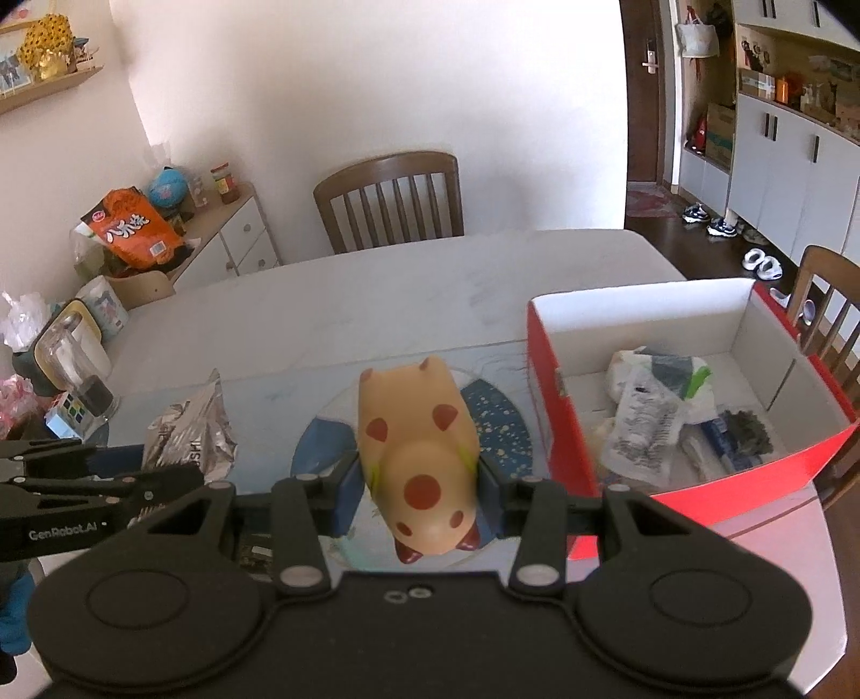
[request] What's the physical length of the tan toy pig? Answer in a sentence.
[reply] It's 6.6cm long.
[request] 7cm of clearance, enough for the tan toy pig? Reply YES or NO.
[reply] YES
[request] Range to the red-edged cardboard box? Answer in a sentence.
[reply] I'd estimate 36.8cm.
